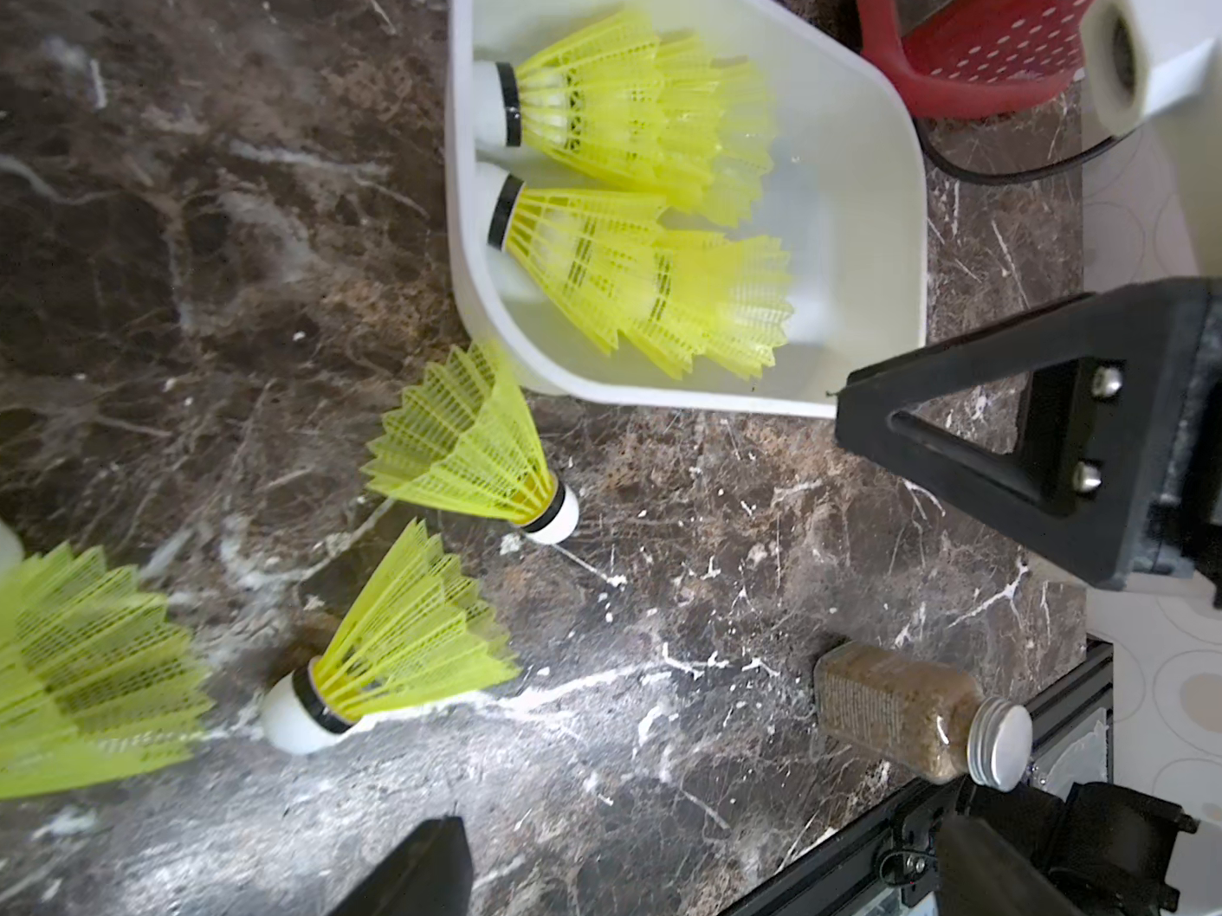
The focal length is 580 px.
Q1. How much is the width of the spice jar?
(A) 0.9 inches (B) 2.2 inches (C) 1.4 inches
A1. B

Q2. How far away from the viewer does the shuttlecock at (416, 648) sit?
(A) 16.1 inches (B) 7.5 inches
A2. B

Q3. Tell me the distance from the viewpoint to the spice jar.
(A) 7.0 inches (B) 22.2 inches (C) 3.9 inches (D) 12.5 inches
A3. D

